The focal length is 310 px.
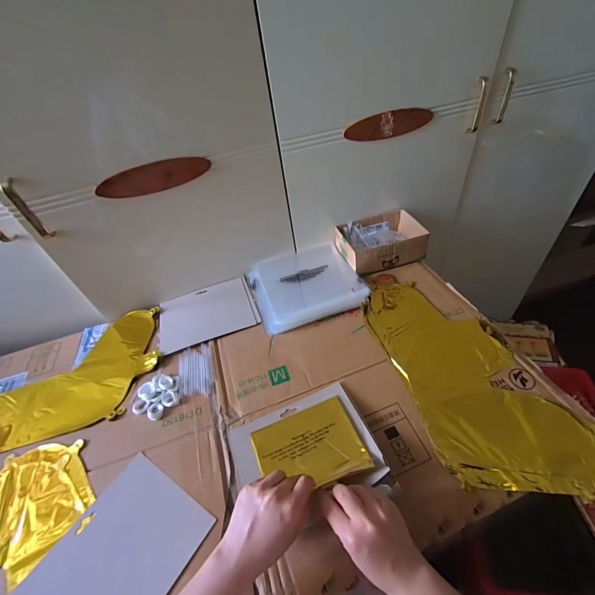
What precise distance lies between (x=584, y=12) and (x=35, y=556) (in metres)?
1.839

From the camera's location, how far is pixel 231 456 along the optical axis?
46.6 cm

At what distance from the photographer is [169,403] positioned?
1.765ft

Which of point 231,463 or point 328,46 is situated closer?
point 231,463

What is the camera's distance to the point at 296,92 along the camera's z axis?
0.671 meters

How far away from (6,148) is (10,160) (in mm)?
19

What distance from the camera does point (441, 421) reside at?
18.02 inches

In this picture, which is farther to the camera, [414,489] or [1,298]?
[1,298]

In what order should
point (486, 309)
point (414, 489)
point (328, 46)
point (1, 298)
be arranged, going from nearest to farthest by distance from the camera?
point (414, 489), point (328, 46), point (1, 298), point (486, 309)

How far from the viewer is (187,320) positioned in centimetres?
66.8

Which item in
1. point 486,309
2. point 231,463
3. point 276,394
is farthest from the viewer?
point 486,309

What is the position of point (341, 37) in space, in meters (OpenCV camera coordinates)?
(0.093, -0.530, 0.624)

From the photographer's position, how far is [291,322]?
2.035 ft

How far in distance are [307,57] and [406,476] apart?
31.28 inches

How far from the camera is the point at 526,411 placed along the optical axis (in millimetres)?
455

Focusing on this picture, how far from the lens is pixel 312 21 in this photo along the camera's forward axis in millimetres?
614

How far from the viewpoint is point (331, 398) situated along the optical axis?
1.639ft

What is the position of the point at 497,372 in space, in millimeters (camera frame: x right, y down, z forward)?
(337, 126, 501)

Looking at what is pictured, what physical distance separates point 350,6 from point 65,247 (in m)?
0.720

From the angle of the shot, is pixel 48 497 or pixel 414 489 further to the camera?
pixel 48 497

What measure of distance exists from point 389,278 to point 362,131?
12.18 inches

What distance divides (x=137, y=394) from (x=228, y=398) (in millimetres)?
165

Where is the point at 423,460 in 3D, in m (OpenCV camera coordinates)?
(0.181, 0.233, 0.429)
